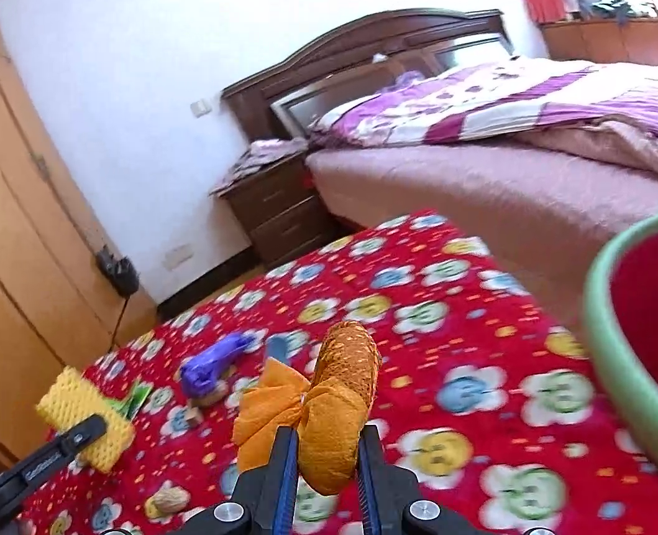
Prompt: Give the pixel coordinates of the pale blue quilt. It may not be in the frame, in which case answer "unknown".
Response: unknown

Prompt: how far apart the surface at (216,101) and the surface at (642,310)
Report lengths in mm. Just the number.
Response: 2092

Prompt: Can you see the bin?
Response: yes

